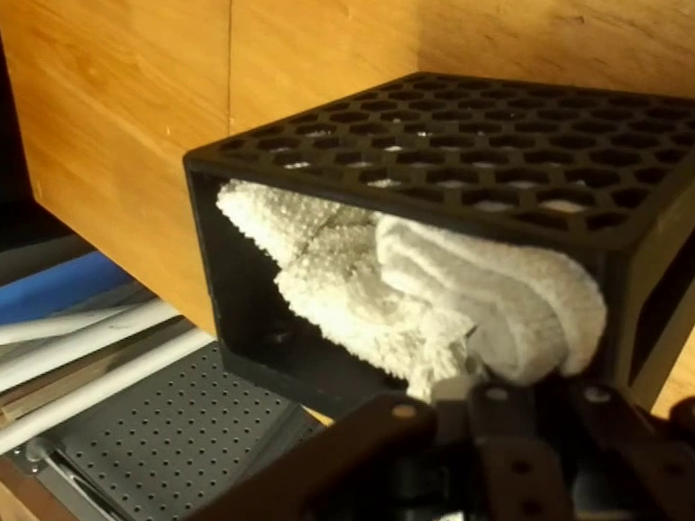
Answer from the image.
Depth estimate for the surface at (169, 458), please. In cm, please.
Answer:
108.3 cm.
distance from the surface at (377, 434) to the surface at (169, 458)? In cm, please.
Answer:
Just about 105.5 cm.
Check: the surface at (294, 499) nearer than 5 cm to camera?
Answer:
Nope.
